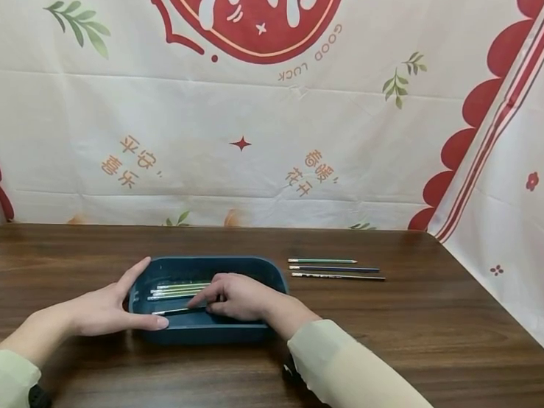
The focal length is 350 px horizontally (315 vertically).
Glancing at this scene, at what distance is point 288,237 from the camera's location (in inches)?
31.91

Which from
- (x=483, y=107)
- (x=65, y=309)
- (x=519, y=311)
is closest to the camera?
(x=65, y=309)

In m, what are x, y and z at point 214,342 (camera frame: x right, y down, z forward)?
(-0.087, 0.230, 0.513)

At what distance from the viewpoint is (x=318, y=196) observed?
818 millimetres

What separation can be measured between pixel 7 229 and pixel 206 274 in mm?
455

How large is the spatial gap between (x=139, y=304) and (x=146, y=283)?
40mm

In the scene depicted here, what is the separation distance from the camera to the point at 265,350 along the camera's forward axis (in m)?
0.53

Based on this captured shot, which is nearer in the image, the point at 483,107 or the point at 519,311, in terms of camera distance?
the point at 519,311

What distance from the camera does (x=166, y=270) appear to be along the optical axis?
0.60 m

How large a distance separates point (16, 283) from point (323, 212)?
63.8cm

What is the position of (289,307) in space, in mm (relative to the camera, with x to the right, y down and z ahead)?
(23, 157, 479)

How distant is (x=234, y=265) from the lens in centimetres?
59.7

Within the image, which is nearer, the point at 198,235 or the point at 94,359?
the point at 94,359

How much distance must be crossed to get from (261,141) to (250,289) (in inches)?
13.83

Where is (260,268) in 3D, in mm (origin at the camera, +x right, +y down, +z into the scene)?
(-20, 123, 595)

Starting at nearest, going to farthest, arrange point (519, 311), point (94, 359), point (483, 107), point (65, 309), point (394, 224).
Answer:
1. point (65, 309)
2. point (94, 359)
3. point (519, 311)
4. point (483, 107)
5. point (394, 224)

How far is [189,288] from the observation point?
592 mm

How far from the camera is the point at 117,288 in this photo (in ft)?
1.61

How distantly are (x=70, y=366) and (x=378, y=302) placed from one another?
520 mm

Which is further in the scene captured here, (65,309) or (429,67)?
(429,67)

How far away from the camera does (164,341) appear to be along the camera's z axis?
50.8 cm

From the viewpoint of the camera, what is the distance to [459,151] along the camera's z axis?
2.671 feet

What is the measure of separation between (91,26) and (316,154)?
1.570ft
